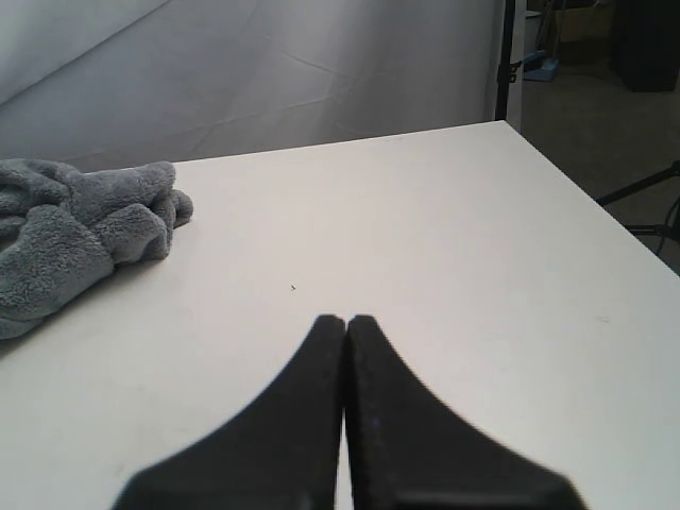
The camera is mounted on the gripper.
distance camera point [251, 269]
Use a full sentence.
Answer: Measured from the camera, point [251, 269] is 44 centimeters away.
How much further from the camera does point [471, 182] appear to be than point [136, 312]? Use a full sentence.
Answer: Subtracting the depth of point [136, 312] from that of point [471, 182] gives 14 centimeters.
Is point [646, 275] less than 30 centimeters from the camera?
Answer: no
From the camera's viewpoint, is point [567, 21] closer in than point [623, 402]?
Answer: no
